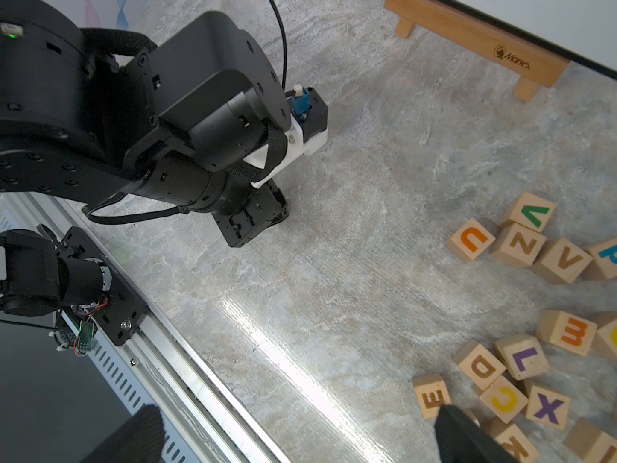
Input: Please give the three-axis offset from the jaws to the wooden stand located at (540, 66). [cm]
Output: The hand-frame displacement from the fingertips to the wooden stand located at (540, 66) is 21.6 centimeters to the right, 11.6 centimeters up and 25.0 centimeters forward.
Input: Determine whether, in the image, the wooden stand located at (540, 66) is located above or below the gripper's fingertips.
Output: In the image, the wooden stand located at (540, 66) is above the gripper's fingertips.
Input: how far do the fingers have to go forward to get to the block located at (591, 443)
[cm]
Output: Moving straight along its axis, the tool tip reaches the level of the block located at (591, 443) after 9.4 centimeters.
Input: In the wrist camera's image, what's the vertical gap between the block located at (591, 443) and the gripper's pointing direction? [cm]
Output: The up/down move of the end effector in its own frame that lines it up with the block located at (591, 443) is 15.8 centimeters down.
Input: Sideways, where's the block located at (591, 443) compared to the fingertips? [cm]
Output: The lateral move that lines the hand up with the block located at (591, 443) is 24.7 centimeters to the right.
